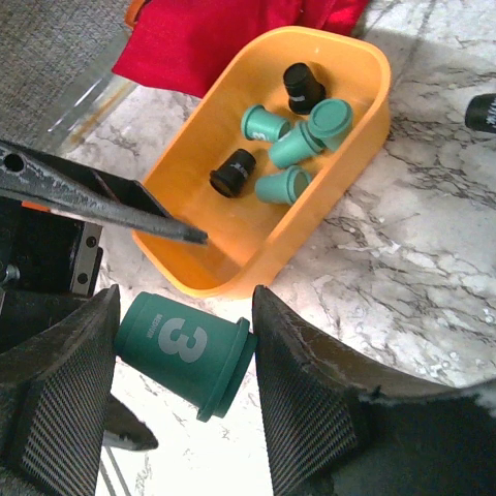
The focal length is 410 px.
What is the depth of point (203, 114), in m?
0.401
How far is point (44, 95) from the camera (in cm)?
67.0
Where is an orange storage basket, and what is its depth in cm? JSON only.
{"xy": [359, 62], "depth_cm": 32.8}
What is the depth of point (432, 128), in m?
0.324
